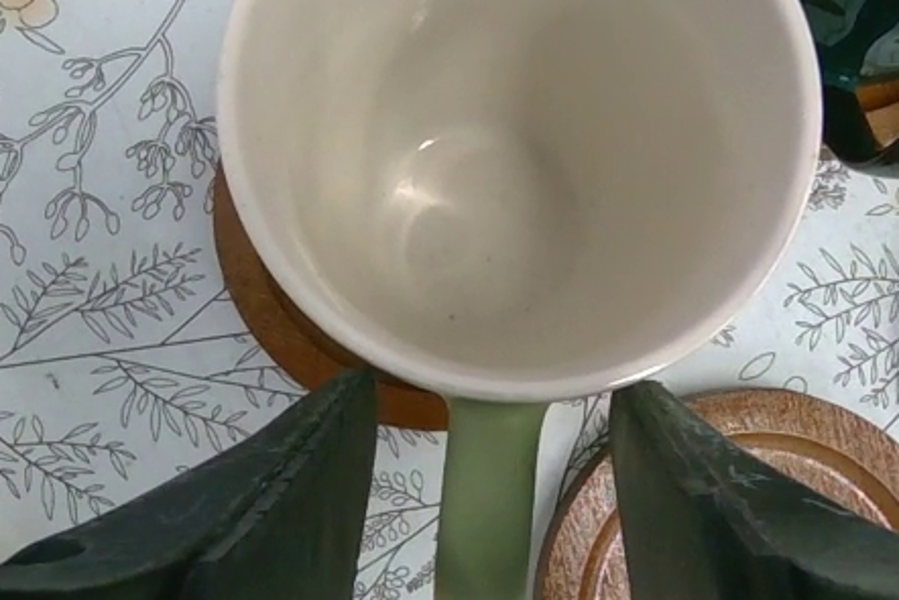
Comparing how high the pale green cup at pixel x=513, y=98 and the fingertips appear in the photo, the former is higher.
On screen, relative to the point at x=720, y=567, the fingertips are higher.
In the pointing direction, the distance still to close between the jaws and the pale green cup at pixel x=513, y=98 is 5.9 centimeters.
